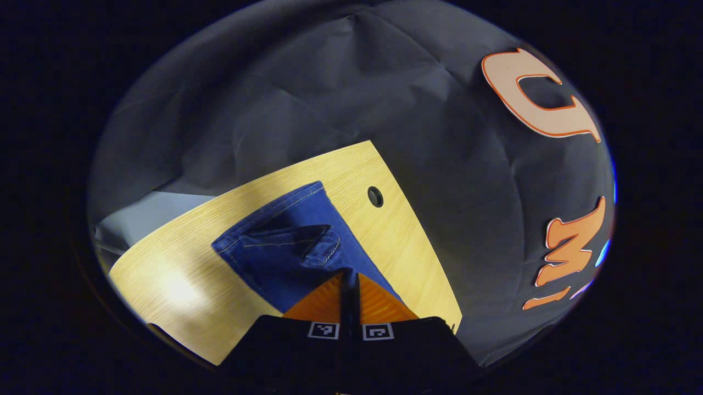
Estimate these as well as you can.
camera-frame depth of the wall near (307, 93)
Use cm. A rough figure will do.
42
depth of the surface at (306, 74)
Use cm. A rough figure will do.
37
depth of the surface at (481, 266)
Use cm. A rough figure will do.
46
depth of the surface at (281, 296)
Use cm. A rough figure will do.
18
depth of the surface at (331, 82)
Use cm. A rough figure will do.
40
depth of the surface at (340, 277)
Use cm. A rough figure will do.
13
